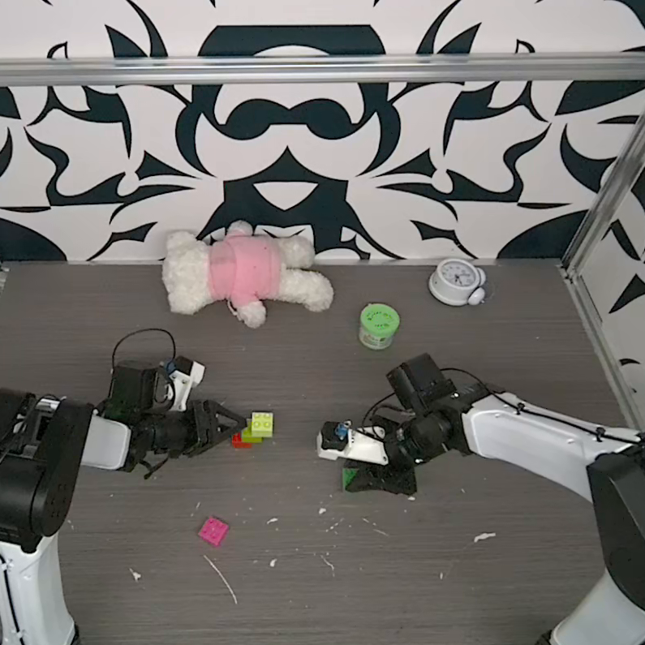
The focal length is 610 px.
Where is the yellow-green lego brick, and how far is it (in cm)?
(260, 426), 93.8 cm
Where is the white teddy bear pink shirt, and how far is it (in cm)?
(245, 271), 109.9 cm
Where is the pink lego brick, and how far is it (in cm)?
(212, 531), 87.1 cm
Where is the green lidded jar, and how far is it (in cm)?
(380, 320), 108.5 cm
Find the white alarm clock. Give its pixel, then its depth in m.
(457, 281), 1.160 m
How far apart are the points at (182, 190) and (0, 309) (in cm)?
42.7
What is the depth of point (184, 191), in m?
1.148
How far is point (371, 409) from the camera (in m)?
0.820
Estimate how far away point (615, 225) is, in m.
1.152
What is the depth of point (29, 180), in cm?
112.3
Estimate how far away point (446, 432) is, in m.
0.691
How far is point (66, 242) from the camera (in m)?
1.235
